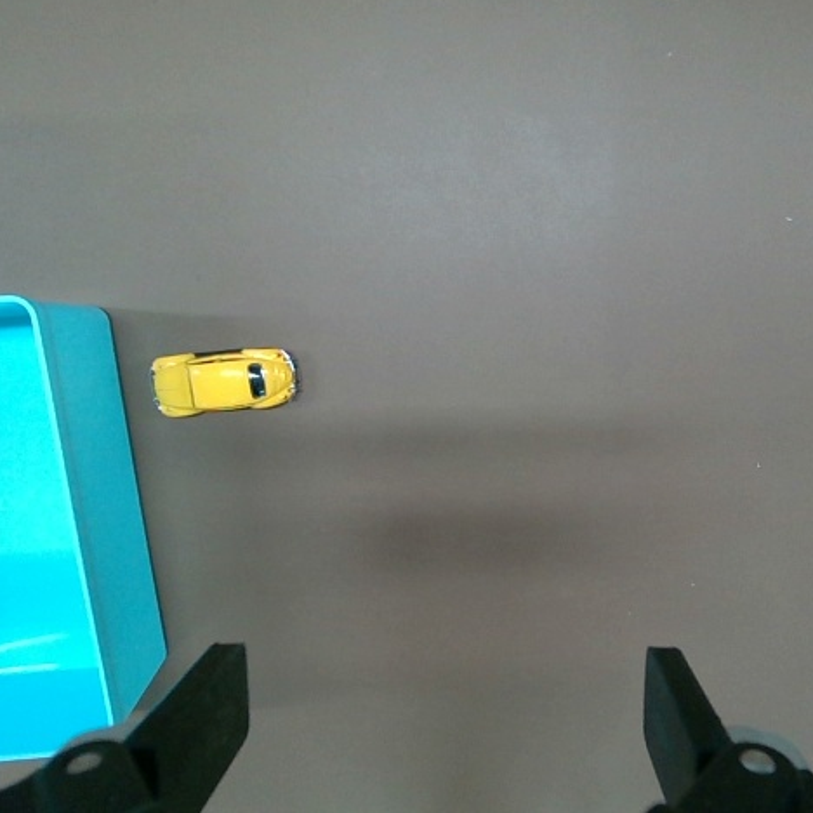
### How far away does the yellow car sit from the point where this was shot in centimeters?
50.1

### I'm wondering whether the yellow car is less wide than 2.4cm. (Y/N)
N

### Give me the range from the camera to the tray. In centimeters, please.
46.4

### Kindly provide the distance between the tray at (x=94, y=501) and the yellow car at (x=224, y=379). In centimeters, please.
12.1

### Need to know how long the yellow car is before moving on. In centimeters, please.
10.7

